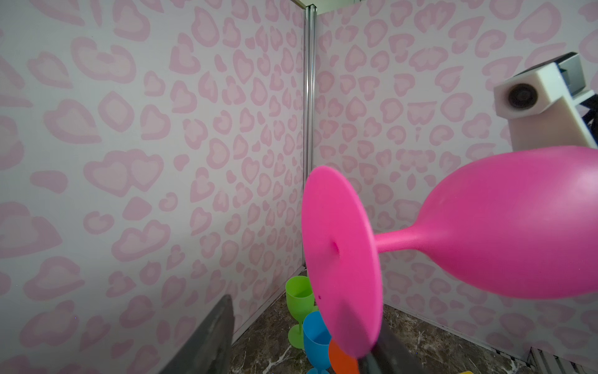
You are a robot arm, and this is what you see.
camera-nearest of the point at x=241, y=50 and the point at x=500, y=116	The point at x=500, y=116.
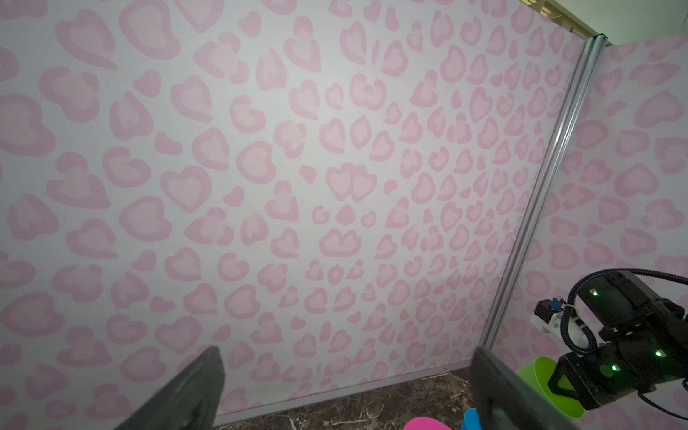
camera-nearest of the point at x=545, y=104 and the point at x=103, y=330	The point at x=103, y=330.
